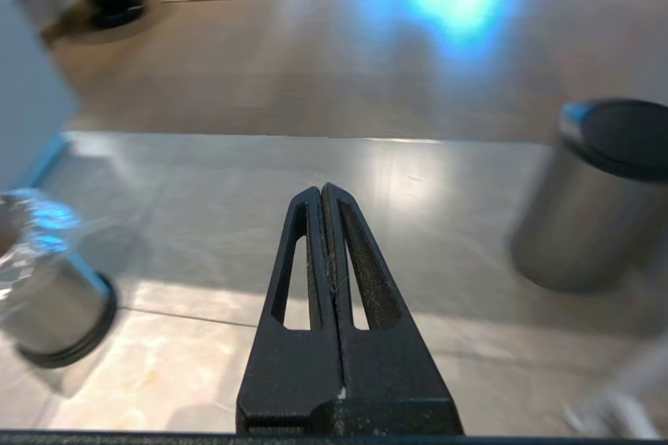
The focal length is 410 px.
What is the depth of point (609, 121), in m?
0.657
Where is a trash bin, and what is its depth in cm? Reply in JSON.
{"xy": [621, 170], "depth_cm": 59.3}
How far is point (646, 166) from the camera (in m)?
0.589
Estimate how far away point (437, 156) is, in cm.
105.1
